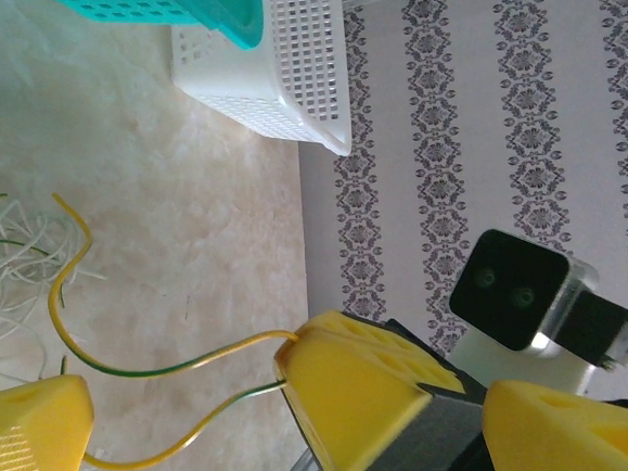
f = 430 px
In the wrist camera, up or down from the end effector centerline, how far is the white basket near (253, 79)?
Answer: Up: 0.04m
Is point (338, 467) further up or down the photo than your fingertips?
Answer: Down
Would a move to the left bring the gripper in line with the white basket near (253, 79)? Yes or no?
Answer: Yes
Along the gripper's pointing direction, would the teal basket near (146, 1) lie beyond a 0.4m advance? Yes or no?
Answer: No
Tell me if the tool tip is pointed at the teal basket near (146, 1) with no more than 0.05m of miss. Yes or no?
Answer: No
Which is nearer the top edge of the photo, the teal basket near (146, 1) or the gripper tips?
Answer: The teal basket near (146, 1)
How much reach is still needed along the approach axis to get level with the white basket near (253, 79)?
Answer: 0.25m
